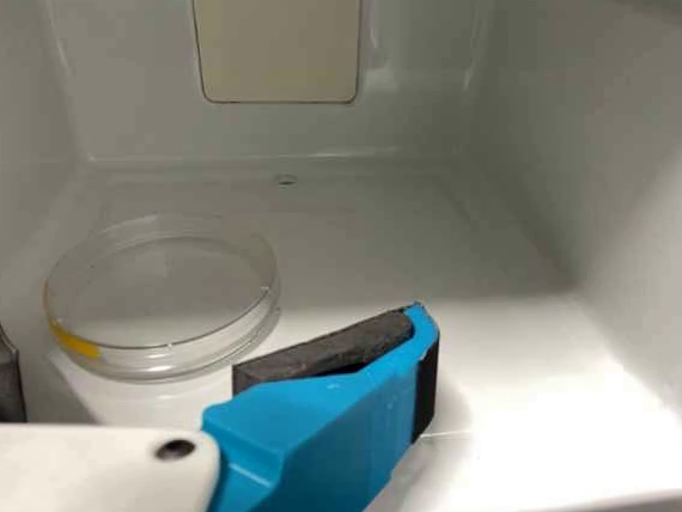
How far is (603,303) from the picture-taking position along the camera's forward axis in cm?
23.1

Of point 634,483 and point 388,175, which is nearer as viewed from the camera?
point 634,483

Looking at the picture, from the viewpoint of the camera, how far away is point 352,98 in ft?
1.091

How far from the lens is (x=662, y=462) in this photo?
7.30 inches

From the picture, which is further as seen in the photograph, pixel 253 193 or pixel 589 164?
pixel 253 193

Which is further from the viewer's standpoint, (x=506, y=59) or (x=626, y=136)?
(x=506, y=59)

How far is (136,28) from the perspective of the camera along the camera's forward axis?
29.6 centimetres

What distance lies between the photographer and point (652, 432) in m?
0.195

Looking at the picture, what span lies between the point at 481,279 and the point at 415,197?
0.081 metres

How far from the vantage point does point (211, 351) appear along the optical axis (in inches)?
8.37

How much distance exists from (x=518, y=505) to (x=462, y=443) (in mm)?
26

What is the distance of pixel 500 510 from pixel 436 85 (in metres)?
0.249

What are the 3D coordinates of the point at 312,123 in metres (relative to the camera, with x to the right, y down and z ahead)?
(-0.018, -0.083, 0.338)

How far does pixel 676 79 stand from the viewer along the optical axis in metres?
0.186

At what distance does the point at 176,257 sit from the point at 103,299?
0.134 ft

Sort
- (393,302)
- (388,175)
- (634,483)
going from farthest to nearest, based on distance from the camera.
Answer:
1. (388,175)
2. (393,302)
3. (634,483)

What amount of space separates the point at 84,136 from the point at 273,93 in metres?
0.115

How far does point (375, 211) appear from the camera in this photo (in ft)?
1.027

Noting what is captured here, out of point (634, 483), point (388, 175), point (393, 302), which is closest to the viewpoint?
point (634, 483)

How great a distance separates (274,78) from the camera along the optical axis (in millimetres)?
319

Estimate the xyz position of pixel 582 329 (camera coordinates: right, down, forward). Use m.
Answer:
(0.107, 0.033, 0.237)

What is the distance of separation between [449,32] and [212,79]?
0.142 m

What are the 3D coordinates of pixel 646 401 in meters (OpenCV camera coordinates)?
(0.116, 0.055, 0.204)
